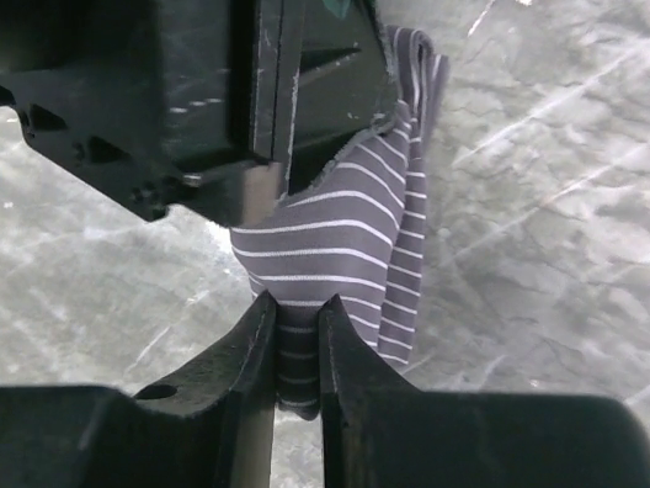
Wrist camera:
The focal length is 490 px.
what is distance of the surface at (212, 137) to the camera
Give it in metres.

approximately 0.066 metres

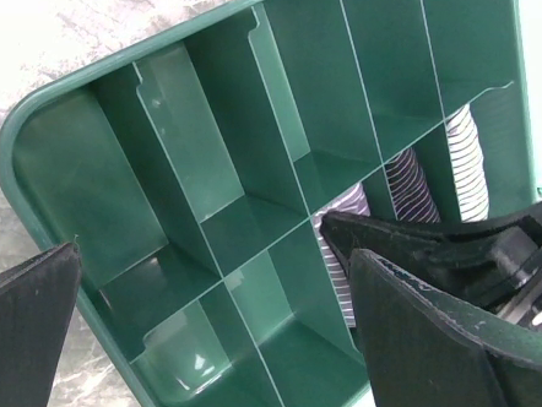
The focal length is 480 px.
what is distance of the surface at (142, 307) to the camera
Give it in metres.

approximately 0.234 metres

